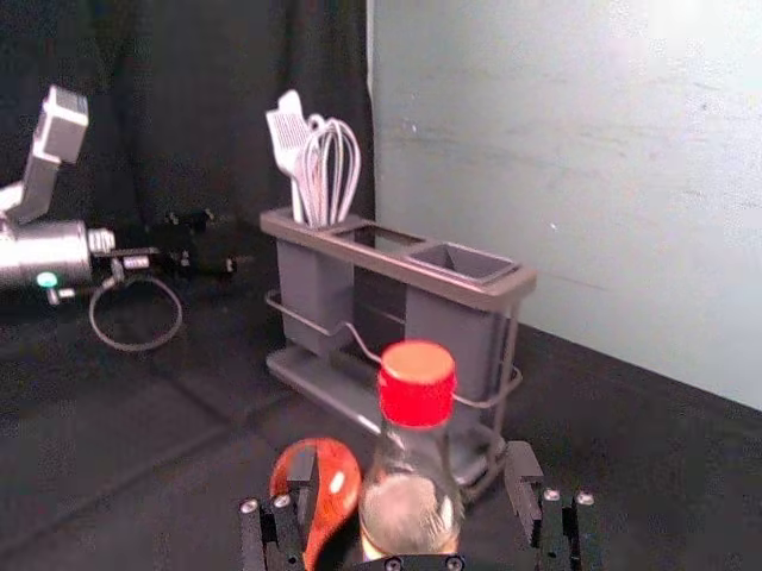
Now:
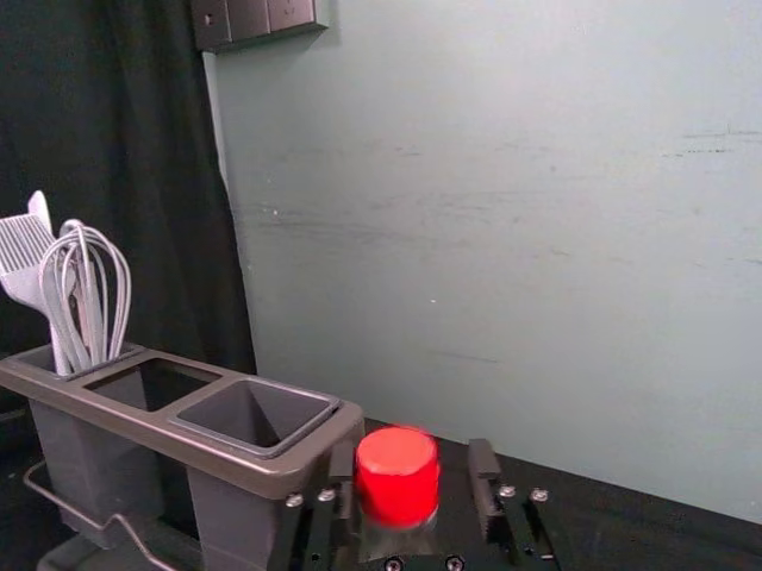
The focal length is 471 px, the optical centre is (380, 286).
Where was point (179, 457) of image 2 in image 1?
[412, 282]
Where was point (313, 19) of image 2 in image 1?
out of view
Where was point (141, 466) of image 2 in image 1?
[345, 303]
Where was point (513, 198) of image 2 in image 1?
[655, 133]
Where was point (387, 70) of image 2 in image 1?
out of view
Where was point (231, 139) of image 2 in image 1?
[381, 55]
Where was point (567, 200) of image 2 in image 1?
[712, 140]
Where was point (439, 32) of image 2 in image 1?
out of view
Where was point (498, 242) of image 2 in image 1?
[630, 175]
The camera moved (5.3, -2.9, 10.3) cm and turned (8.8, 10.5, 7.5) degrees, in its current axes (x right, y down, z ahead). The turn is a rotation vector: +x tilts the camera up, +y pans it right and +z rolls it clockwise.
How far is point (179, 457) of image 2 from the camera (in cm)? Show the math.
Same point in image 1: (412, 282)
Lens distortion: small
With the camera's turn undone = (412, 282) rotated by (-8.8, -10.5, -7.5) degrees = (329, 356)
Disparity in x = 329 - 179 = 150 px
Pixels from centre = 329 - 380 = -51 px
Depth = (focal length · move right - pixels from centre · move ahead) / disparity = (471 · 5.3 - (-51) · 10.3) / 150 = (2496.3 - (-525.3)) / 150 = 3021.6 / 150 = 20.1 cm
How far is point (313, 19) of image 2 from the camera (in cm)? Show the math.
Same point in image 1: out of view, so can't triangulate
Depth by eye ≈ 68.6 cm
